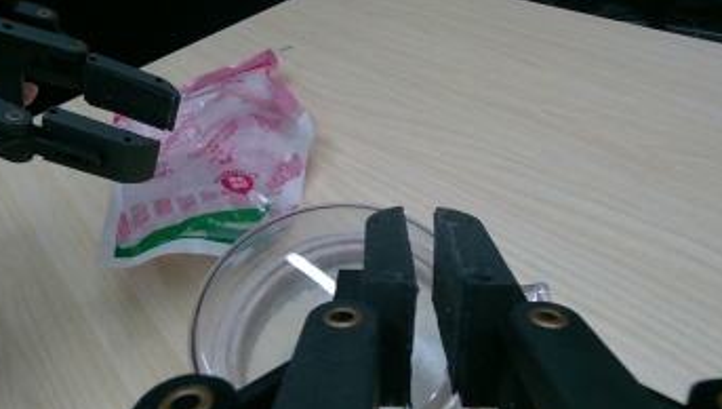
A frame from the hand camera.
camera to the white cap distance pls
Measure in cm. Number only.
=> Can't see any white cap
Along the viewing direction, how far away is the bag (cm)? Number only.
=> 30.4
